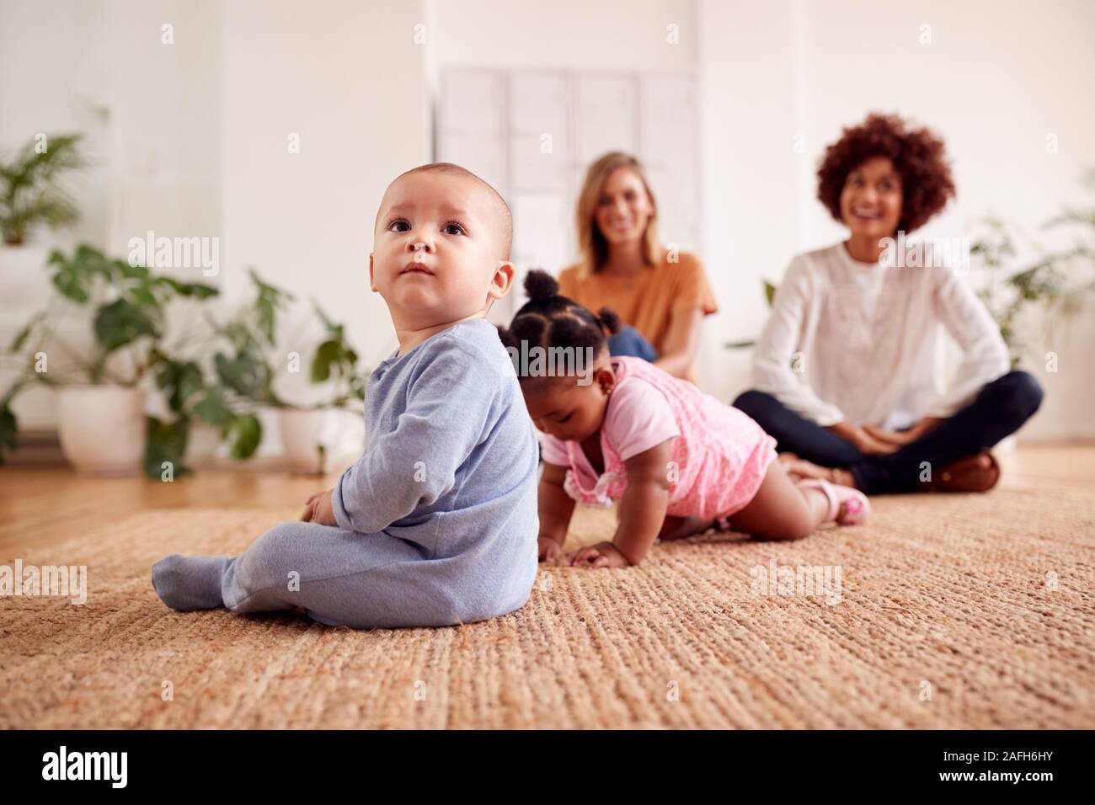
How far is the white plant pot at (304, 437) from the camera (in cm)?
339.6
